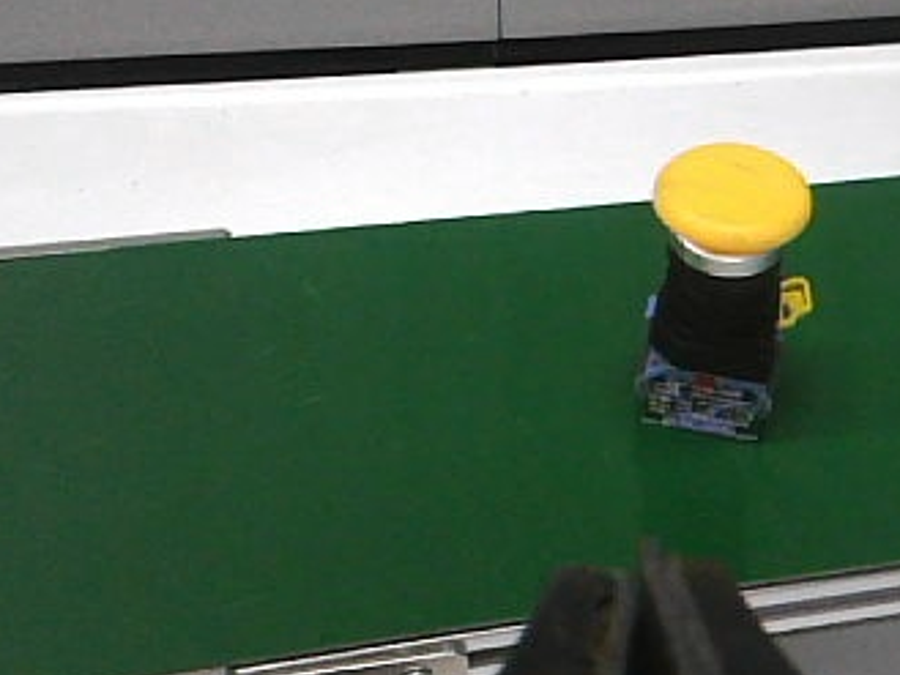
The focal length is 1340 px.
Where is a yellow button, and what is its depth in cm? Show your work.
Location: (731, 200)
Opposite edges: (655, 199), (811, 199)
Size in pixels = 811 - 655 = 156 px
True size ≈ 3.7 cm
Depth = focal length · true size / size in pixels = 1340 · 3.7 / 156 = 31.8 cm
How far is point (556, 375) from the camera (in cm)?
38.1
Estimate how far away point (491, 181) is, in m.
0.547
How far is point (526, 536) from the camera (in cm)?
34.2
